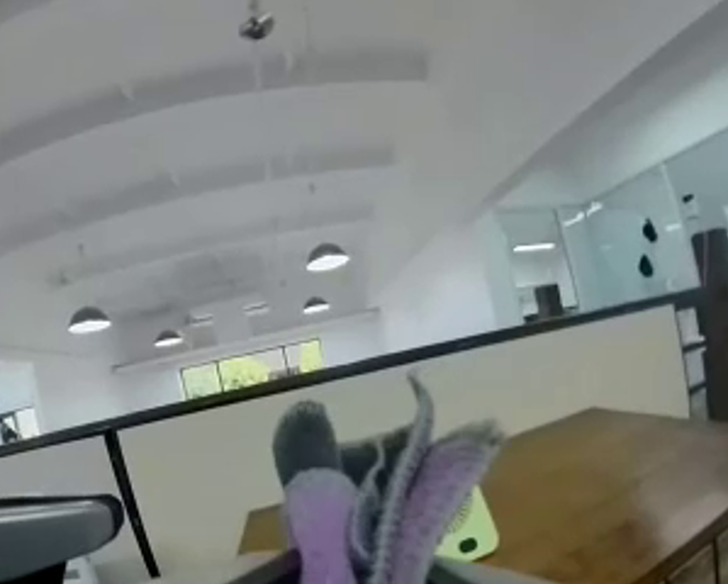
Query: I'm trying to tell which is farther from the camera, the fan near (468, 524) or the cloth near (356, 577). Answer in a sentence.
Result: Measured from the camera, the farther of the fan near (468, 524) and the cloth near (356, 577) is the fan.
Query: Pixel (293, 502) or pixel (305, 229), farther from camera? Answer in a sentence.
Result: Given pixel (293, 502) and pixel (305, 229), the farther one from the lens is pixel (305, 229).
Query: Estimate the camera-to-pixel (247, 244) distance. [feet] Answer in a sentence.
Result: The estimated depth of pixel (247, 244) from the camera is 17.6 ft.
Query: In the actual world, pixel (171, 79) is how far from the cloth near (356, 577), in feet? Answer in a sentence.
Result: The actual distance between pixel (171, 79) and the cloth near (356, 577) is close to 12.6 ft.
